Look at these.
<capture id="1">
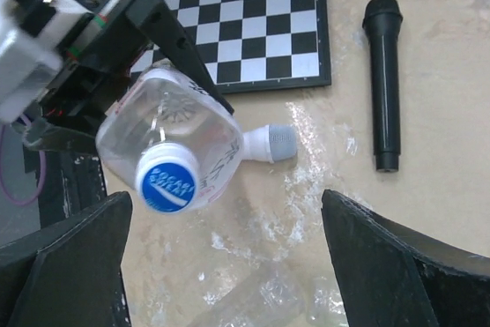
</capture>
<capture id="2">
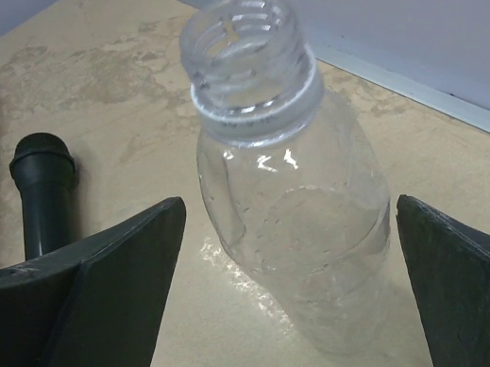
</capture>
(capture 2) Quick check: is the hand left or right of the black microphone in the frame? right
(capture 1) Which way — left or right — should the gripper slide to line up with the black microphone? right
